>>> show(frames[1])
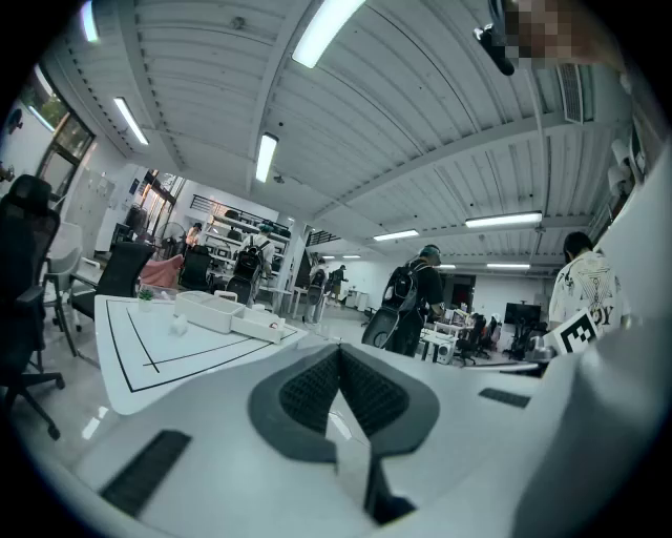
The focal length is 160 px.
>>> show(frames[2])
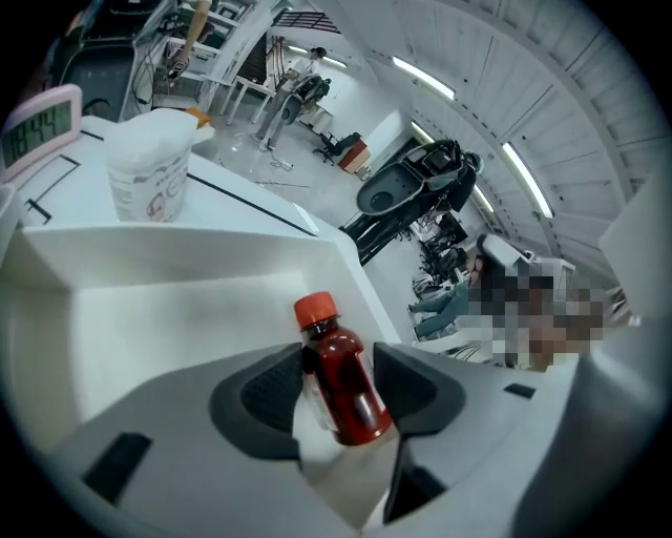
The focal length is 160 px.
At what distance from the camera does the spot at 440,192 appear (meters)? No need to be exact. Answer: approx. 0.9m
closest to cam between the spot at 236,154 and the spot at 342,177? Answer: the spot at 236,154
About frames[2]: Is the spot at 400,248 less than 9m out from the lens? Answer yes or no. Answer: yes
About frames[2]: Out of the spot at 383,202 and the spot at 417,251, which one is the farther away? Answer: the spot at 417,251
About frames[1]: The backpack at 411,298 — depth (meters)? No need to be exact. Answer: approx. 1.3m
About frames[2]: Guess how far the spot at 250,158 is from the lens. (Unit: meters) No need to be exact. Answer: approx. 1.6m
